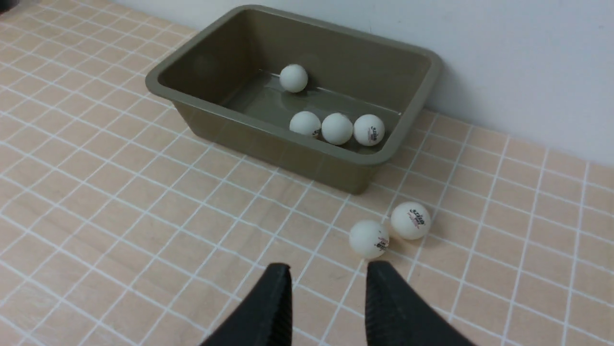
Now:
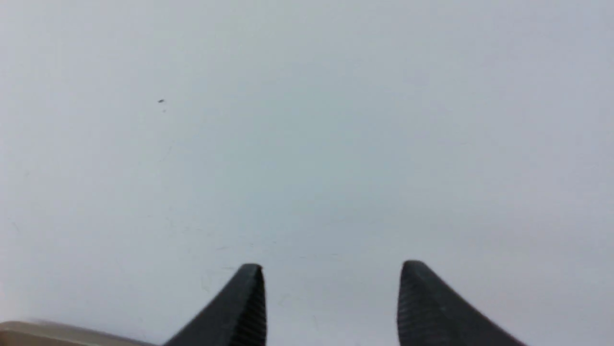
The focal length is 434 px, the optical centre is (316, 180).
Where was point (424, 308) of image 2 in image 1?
on the gripper
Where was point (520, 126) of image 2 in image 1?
out of view
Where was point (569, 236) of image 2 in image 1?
out of view
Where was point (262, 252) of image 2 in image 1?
out of view
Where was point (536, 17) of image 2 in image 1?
out of view
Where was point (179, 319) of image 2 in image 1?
[402, 5]
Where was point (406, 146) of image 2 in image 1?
out of view
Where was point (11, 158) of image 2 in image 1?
out of view
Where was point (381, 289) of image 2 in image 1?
out of view
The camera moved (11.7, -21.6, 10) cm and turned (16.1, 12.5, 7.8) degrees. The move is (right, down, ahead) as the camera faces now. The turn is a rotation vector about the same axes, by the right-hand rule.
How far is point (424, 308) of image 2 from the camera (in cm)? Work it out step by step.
Same point in image 1: it moves with the camera, so can't triangulate
Depth by eye ≈ 9.3 cm
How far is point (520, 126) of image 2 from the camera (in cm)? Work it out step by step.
Same point in image 1: out of view, so can't triangulate
Depth by eye ≈ 28.0 cm
